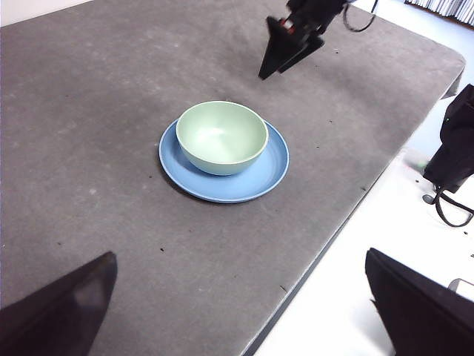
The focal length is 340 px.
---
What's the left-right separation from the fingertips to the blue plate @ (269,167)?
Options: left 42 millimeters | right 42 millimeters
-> right 42 millimeters
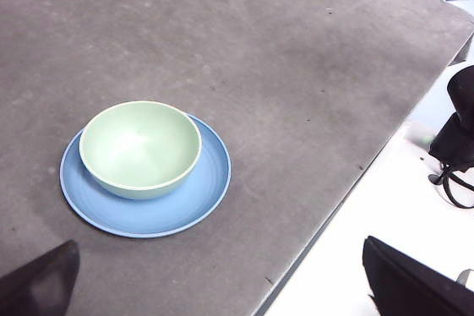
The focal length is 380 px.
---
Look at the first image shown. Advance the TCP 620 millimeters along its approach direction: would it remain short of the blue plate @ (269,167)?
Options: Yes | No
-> No
